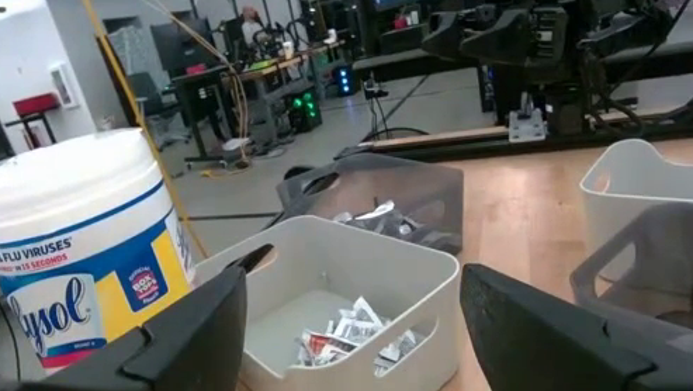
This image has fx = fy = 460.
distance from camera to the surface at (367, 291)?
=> About 387 mm from the camera.
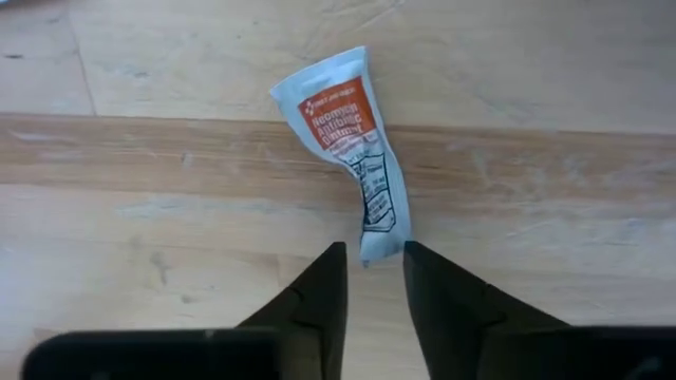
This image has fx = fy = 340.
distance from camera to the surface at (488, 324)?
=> About 57 mm from the camera.
